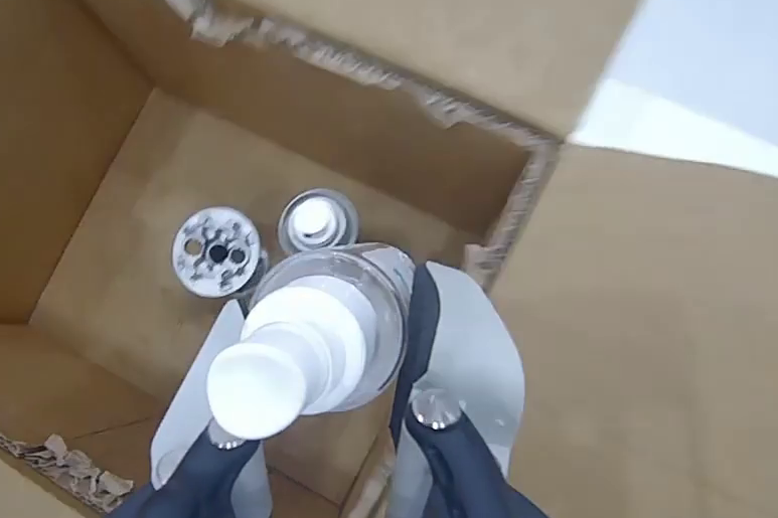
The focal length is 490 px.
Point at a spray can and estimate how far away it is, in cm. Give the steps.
Location: (319, 218)
Edges: (278, 226), (356, 212)
Apparent size = sqrt((356 - 278)^2 + (226 - 212)^2) = 79 px
Physical size: about 4.4 cm
Distance from the camera = focal length * physical size / apparent size = 490 * 4.4 / 79 = 27.3 cm
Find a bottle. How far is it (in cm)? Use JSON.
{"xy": [332, 325], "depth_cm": 9.6}
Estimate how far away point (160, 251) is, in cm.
38.2
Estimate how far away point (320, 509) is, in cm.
32.1
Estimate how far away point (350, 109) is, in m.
0.257
